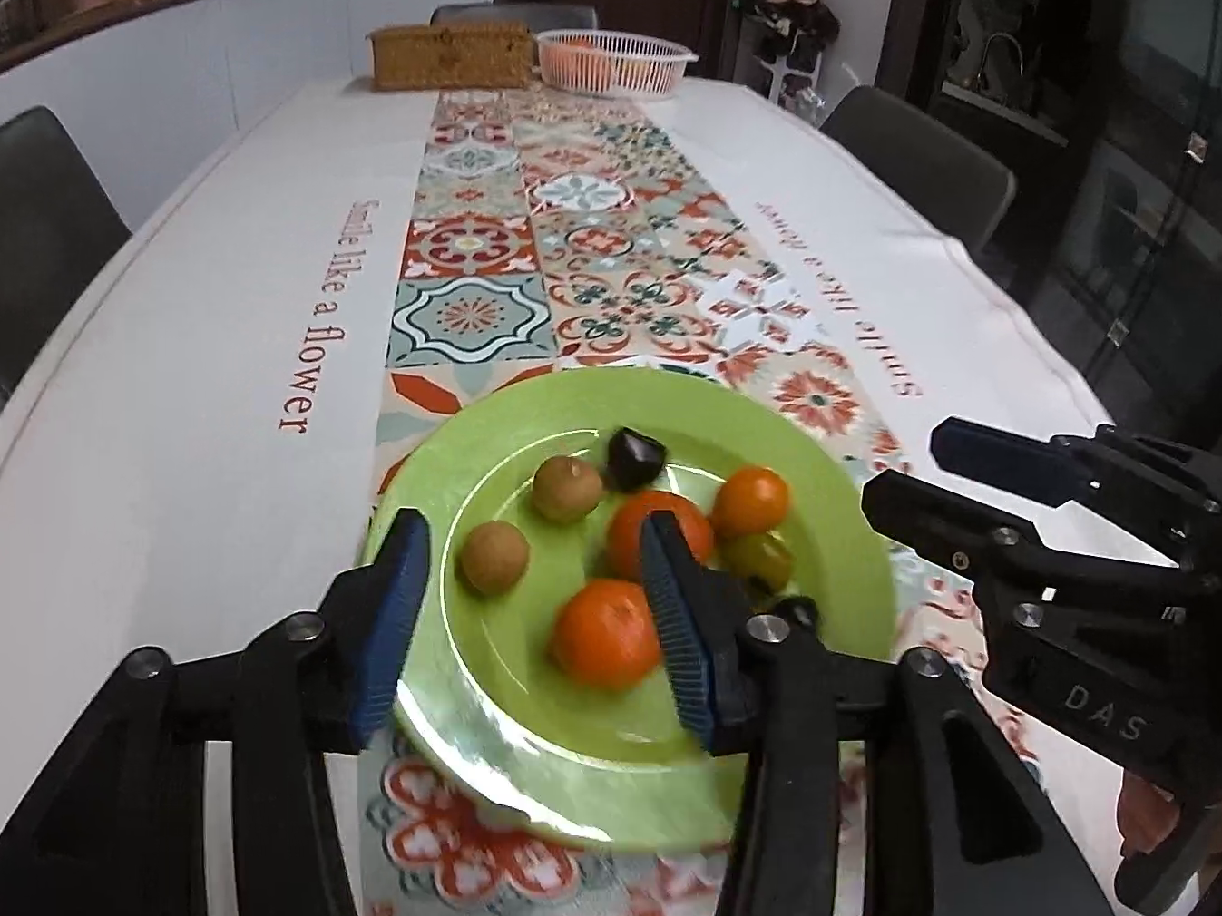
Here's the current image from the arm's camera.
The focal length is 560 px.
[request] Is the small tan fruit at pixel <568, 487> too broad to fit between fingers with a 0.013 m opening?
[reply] yes
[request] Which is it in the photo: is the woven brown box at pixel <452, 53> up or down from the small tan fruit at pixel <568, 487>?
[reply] up
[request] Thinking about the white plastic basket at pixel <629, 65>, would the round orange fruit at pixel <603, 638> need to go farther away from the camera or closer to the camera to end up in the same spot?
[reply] farther
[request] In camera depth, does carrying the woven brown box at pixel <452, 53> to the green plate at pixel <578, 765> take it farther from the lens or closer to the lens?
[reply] closer
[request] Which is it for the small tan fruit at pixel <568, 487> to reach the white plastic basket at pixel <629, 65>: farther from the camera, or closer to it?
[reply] farther
